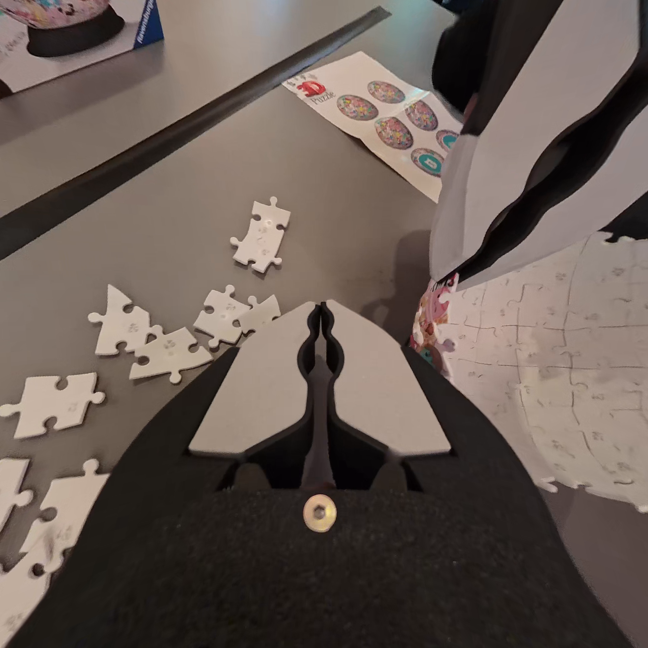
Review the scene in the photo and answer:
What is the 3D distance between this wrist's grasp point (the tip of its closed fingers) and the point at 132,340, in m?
0.107

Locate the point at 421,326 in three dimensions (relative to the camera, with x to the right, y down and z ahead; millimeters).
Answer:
(47, 1, 130)

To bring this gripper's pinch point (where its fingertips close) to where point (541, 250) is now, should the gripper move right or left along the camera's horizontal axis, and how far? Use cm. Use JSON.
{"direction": "right", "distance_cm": 8.4}

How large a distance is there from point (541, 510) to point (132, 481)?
0.272 feet

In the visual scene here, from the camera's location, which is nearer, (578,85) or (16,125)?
(578,85)

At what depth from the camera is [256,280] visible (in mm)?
185

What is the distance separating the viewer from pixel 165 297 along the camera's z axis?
0.548 feet

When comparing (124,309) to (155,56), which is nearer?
(124,309)

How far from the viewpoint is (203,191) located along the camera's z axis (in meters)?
0.204

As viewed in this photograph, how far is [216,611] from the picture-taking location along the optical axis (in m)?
0.039

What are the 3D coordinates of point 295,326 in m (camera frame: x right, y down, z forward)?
(-0.011, 0.001, 0.106)

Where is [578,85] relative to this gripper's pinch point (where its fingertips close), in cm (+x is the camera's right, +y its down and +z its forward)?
(7.4, -5.8, -6.6)

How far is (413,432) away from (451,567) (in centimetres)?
2.7

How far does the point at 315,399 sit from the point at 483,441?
0.357ft

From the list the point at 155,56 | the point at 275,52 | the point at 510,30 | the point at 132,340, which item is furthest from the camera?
the point at 275,52

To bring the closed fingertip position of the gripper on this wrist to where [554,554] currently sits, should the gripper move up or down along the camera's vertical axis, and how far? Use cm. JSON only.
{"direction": "down", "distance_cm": 5.0}

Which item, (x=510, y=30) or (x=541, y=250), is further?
(x=541, y=250)

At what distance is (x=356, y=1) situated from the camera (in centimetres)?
39.6

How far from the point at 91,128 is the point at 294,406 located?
0.269 m

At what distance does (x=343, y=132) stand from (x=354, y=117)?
31mm

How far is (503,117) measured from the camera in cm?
8.3

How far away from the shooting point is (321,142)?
0.257 meters

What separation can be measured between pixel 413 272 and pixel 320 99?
0.216 m

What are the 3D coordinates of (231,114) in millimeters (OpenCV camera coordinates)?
(-83, -188, 244)

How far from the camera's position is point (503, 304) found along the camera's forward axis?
0.183 metres

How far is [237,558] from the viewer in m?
0.044

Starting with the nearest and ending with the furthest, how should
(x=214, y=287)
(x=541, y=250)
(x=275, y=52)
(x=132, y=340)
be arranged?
(x=541, y=250), (x=132, y=340), (x=214, y=287), (x=275, y=52)
